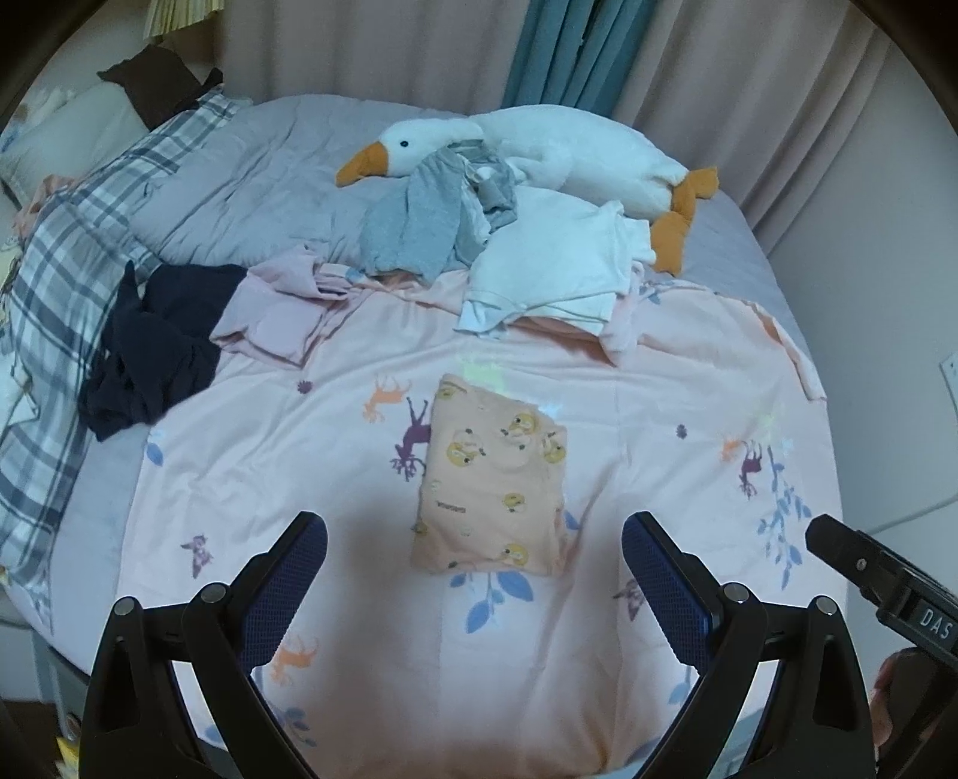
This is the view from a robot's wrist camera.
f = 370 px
**Question:** In the image, to move the goose plush to the small peach garment at pixel (x=490, y=493), is the direction down or up?
**Answer:** down

**Question:** The small peach garment at pixel (x=490, y=493) narrower than 0.43 m? Yes or no?
**Answer:** yes

